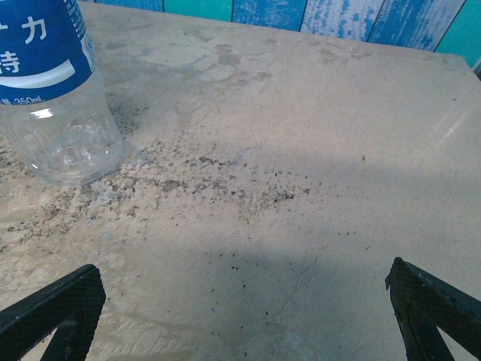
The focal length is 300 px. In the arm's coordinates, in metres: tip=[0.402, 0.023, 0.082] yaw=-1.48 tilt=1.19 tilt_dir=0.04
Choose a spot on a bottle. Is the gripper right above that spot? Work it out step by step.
Bottle: at (57, 120)
Spot straight below the gripper: (229, 335)
Offset right in the image ≈ -0.103 m
Offset up in the image ≈ 0.093 m
Image right, in the arm's axes = (cos(yaw), sin(yaw)) = (cos(-1.48), sin(-1.48)) = (0.091, -0.996)
Image up, in the arm's axes = (-sin(yaw), cos(yaw)) = (0.996, 0.091)
Move = offset right · image right + offset up · image up = -0.103 · (0.091, -0.996) + 0.093 · (0.996, 0.091) = (0.083, 0.111) m
New position = tip + move = (0.402, 0.023) + (0.083, 0.111) = (0.485, 0.134) m
Length of the move = √(0.083² + 0.111²) = 0.139 m
Lined up (within 0.02 m)? 0.139 ≥ 0.02, so no
